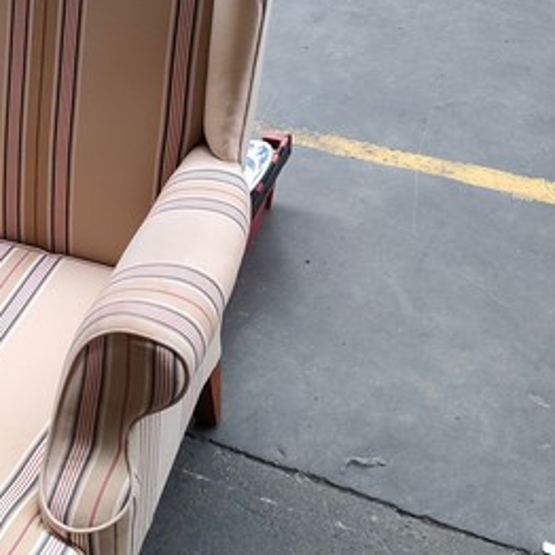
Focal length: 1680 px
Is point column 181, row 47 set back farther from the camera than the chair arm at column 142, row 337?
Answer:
yes
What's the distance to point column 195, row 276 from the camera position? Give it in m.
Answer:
about 1.945m
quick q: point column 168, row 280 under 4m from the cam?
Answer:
yes
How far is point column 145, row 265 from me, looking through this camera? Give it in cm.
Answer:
about 196.4cm
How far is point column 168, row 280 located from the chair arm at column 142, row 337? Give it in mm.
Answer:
about 103mm
